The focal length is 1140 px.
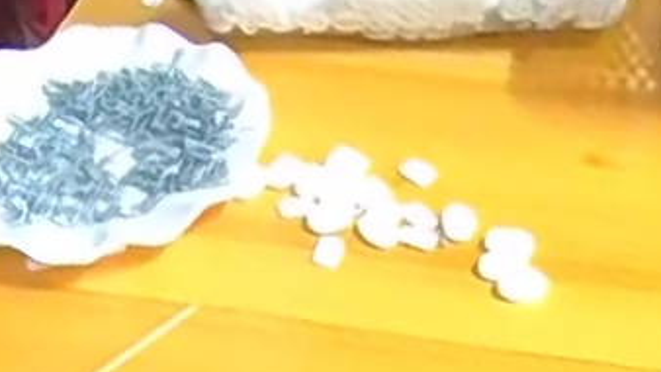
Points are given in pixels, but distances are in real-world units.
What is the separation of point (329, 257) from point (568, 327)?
4.78 inches

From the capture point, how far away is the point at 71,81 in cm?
66.5

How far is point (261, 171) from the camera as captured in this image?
0.60 m

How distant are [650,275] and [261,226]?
195 millimetres

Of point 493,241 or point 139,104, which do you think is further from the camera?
point 139,104

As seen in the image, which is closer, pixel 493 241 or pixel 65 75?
pixel 493 241

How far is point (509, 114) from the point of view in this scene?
649mm

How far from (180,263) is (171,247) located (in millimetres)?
12

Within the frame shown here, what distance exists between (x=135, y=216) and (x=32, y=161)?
0.07 meters

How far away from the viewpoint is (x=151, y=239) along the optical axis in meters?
0.58

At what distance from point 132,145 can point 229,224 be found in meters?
0.08

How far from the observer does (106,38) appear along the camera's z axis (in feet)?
2.22

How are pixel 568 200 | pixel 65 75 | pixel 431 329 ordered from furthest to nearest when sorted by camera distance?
pixel 65 75, pixel 568 200, pixel 431 329

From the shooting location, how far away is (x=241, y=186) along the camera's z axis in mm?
596

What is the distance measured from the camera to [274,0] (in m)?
0.69

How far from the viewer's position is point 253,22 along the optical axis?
27.01 inches

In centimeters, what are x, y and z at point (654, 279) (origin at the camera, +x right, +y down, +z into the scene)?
(15.8, 4.5, 55.4)

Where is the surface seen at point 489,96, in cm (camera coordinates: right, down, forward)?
(9.3, -5.2, 66.2)

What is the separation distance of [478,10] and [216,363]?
0.28m

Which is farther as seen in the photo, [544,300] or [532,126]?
[532,126]

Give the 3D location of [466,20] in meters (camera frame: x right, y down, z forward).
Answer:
(0.082, -0.099, 0.681)

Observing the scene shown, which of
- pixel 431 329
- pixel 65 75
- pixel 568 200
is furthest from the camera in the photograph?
pixel 65 75

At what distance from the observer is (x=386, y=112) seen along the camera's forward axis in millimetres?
644
